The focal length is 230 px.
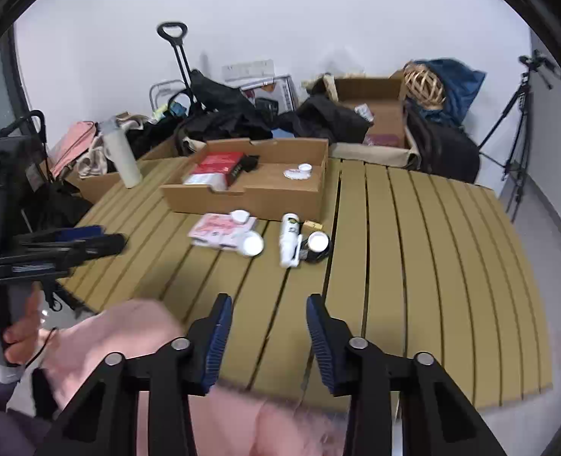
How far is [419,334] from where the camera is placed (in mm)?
237

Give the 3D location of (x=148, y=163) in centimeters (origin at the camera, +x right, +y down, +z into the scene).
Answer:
(-45.6, -23.0, 69.7)

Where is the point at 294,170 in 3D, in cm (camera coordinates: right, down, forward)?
(3.2, -13.1, 52.1)

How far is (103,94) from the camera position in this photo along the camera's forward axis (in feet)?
3.333

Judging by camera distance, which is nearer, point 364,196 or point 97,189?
point 364,196

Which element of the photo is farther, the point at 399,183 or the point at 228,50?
the point at 228,50

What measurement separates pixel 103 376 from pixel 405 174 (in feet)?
1.975

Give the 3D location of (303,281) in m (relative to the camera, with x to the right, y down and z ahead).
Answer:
(0.033, 0.074, 0.318)

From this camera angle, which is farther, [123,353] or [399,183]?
[399,183]

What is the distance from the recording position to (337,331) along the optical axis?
0.088 metres

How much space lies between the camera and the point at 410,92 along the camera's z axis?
694 millimetres

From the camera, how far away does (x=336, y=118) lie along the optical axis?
20.18 inches

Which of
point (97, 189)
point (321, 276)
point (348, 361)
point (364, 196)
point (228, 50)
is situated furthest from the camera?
point (228, 50)

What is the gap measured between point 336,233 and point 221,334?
0.311m

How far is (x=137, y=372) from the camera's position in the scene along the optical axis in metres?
0.060

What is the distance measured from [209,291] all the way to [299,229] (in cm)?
17.7

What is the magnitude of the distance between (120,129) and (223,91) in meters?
0.458

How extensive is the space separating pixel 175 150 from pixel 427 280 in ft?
3.175

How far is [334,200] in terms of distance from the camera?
0.440 meters

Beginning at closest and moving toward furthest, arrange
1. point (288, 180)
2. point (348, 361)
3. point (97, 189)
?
point (348, 361), point (288, 180), point (97, 189)

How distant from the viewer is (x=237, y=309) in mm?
293

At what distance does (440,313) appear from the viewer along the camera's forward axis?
0.825 ft

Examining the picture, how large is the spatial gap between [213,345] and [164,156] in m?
0.914
